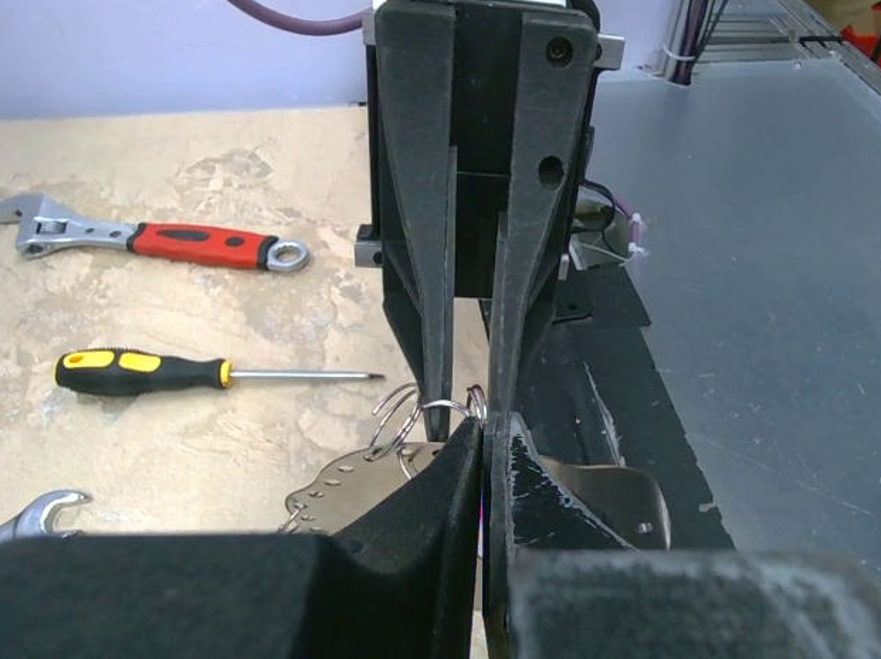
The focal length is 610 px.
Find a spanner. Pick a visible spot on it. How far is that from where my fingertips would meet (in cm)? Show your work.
Where the fingertips would meet: at (492, 424), depth ≈ 14.8 cm
Spanner: at (54, 230), depth ≈ 47.1 cm
Forward = object depth - fingertip depth = 47.1 - 14.8 = 32.3 cm
Right of the fingertips ≈ -36.0 cm
Down from the fingertips ≈ -9.8 cm
Distance = √(forward² + right² + down²) = √(32.3² + (-36.0)² + (-9.8)²) = 49.3 cm
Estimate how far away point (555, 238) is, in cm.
20.2
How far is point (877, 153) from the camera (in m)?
0.660
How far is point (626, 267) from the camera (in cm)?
50.5
